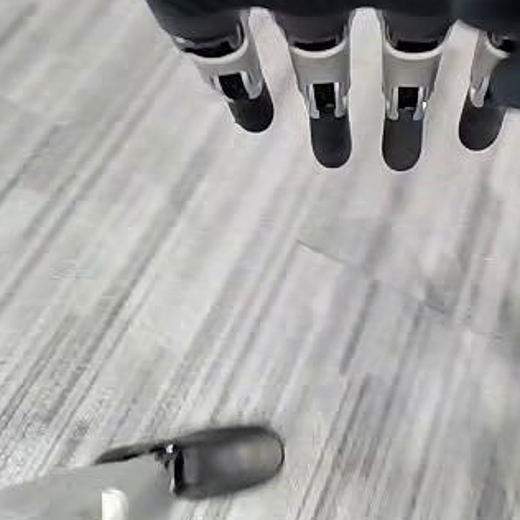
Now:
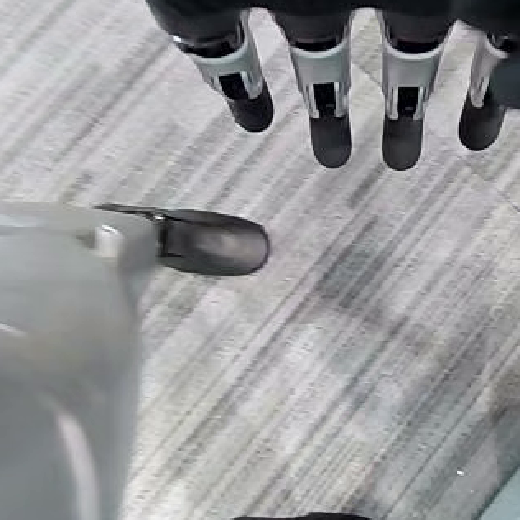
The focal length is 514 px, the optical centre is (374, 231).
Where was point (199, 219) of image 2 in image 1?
[211, 439]
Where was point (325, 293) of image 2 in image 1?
[344, 469]
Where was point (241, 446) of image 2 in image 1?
out of view
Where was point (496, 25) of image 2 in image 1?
on the gripper
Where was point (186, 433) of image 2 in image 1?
out of view
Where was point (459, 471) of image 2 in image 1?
out of view
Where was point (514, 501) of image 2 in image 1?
out of view
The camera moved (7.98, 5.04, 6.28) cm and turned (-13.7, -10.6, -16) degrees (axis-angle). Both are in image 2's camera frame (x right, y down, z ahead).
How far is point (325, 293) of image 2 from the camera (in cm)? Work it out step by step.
In image 1: (344, 469)
Lens distortion: small
With the camera's turn undone = (344, 469) rotated by (13.7, 10.6, 16) degrees = (394, 330)
Disparity in x = 394 - 325 = 69 px
Pixels from centre = 394 - 374 = 20 px
Depth = (focal length * move right - pixels from centre * move ahead) / disparity = (514 * 7.98 - 20 * 6.28) / 69 = (4101.72 - 125.6) / 69 = 3976.12 / 69 = 57.6 cm
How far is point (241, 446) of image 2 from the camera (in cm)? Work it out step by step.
In image 1: out of view, so can't triangulate
Depth ~ 56.0 cm
